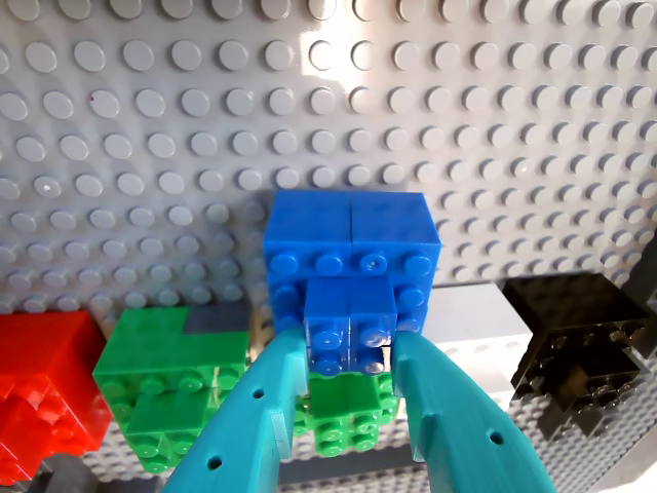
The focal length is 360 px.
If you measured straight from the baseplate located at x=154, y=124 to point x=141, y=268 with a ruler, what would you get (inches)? 1.3 in
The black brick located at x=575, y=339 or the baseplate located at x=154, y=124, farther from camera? The farther one is the black brick.
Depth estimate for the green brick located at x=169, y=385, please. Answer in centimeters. I'd estimate 7.6 cm.
